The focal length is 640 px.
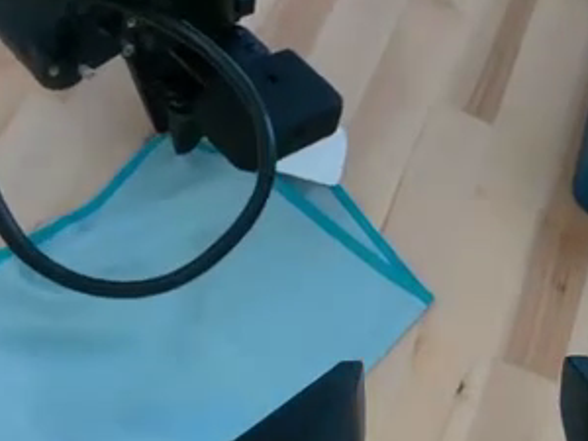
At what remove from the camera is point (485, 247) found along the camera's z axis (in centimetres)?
38.4

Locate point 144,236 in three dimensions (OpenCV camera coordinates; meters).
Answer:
(-0.082, 0.010, 0.376)

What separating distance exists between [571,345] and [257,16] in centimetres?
29.4

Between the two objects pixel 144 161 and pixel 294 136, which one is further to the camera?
pixel 144 161

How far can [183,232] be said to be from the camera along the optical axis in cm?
37.8

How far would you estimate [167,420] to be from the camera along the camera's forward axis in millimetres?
336

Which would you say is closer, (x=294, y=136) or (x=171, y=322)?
(x=294, y=136)

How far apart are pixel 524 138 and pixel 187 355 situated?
0.26m

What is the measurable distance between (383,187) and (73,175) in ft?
0.59

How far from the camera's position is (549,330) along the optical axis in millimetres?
365

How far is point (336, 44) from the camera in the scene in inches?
17.23

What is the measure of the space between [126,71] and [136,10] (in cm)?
13.9

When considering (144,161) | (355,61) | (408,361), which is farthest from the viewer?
(355,61)

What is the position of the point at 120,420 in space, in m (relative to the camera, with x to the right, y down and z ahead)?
(-0.087, 0.103, 0.335)

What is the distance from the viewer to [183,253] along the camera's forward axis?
1.224ft

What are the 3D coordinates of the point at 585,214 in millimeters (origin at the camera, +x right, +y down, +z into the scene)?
(192, -5, 398)

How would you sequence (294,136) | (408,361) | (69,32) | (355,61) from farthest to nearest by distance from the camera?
(355,61) → (408,361) → (294,136) → (69,32)

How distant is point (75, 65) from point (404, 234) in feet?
0.65

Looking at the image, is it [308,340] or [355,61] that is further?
[355,61]

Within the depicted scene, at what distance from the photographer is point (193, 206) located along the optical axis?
1.261ft

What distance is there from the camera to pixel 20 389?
1.114 feet

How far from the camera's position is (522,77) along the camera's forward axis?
1.438 feet

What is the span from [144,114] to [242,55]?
107 millimetres
